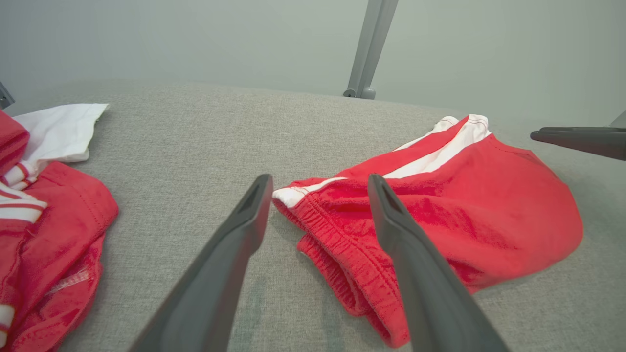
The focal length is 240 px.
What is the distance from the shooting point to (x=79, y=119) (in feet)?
0.726

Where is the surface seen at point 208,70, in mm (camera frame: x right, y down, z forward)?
(-245, -232, 557)

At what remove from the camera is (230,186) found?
0.209 metres

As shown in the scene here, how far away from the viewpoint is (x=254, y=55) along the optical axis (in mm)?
545

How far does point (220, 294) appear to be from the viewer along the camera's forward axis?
64 millimetres

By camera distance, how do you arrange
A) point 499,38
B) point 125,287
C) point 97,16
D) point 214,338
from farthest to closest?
point 499,38
point 97,16
point 125,287
point 214,338

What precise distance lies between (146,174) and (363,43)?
0.524 meters

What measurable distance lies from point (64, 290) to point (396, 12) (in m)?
0.653

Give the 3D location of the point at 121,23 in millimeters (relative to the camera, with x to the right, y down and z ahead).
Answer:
(-393, -298, 468)

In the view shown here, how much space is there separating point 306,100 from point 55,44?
1.963ft

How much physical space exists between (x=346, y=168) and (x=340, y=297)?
11.0 cm

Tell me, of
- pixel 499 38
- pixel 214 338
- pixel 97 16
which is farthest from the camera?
pixel 499 38

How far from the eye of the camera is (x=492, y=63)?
61.7 centimetres

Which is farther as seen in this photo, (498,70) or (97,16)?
(498,70)

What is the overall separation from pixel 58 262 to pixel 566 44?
1015 mm

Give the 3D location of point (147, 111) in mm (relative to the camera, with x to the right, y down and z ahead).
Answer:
(-183, -63, 260)

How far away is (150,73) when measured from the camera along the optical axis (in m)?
0.547

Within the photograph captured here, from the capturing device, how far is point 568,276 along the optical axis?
0.639ft

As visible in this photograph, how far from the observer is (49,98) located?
261 millimetres

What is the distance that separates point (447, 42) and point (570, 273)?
55.3 centimetres

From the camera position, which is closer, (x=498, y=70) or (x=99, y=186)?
(x=99, y=186)

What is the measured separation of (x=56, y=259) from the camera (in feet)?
0.455

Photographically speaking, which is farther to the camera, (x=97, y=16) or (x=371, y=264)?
(x=97, y=16)
